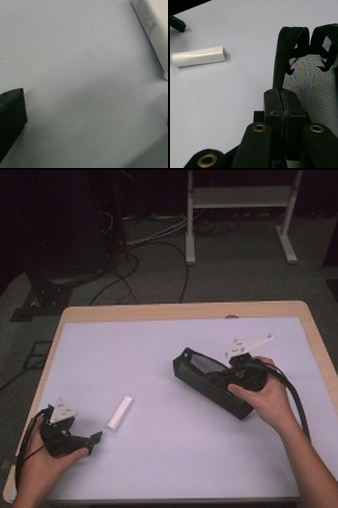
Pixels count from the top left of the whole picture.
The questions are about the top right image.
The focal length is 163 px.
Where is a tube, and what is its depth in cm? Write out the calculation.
Position in the image: (198, 57)
Opposite edges: (170, 61), (225, 53)
Span in pixels = √((225 − 170)² + (61 − 53)²) = 56 px
True span ≈ 9.3 cm
Depth = focal length × true span / span in pixels = 163 × 9.3 / 56 = 27.1 cm
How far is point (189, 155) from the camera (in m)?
0.20
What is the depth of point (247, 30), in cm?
32.3
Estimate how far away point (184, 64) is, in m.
0.28
